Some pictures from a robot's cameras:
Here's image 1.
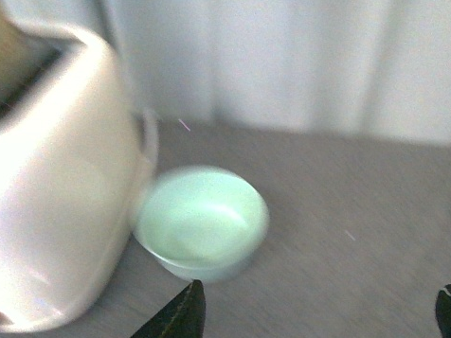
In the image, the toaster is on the left.
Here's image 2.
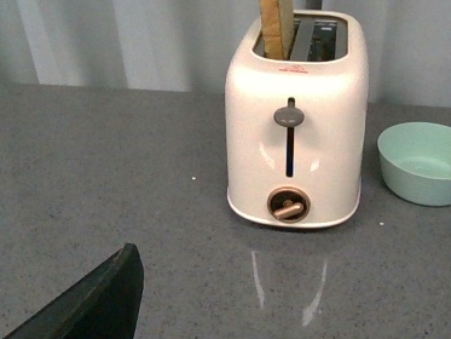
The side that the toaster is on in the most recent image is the right.
